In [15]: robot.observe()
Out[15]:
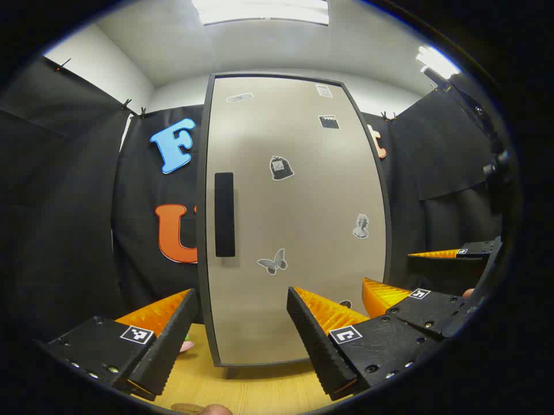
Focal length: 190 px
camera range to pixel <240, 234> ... 26.9 cm
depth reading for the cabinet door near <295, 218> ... 28.8 cm
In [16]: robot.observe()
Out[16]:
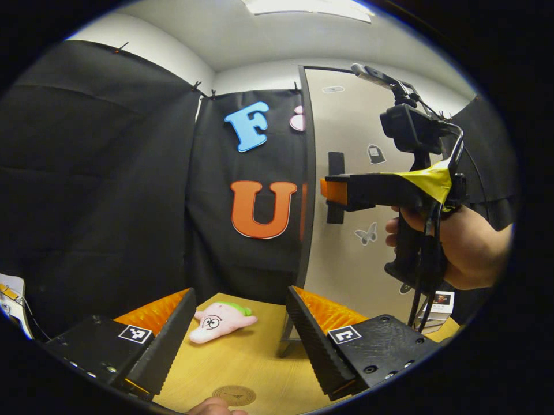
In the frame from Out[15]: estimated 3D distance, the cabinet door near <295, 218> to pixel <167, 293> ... 69.8 cm
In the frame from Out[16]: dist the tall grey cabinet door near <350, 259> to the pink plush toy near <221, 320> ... 39.0 cm
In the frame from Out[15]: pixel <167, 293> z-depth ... 59.9 cm
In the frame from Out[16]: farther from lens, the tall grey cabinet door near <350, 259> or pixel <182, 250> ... pixel <182, 250>
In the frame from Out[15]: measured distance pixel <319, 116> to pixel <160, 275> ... 82.9 cm
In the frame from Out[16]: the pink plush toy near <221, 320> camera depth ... 40.7 cm
